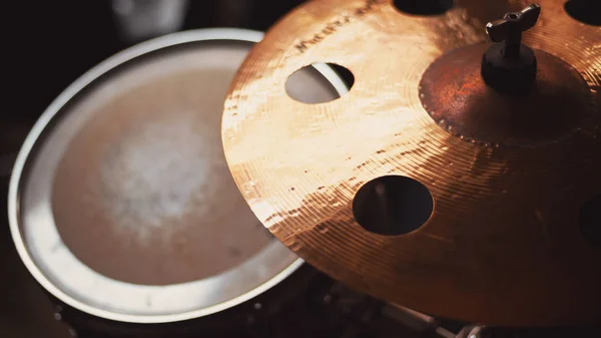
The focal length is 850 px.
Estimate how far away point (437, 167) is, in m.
0.722
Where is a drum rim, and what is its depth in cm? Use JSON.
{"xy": [59, 106], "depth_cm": 97.4}
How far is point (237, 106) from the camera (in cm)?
79.0
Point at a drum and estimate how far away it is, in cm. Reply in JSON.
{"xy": [147, 186], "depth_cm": 94.5}
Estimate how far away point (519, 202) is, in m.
0.701
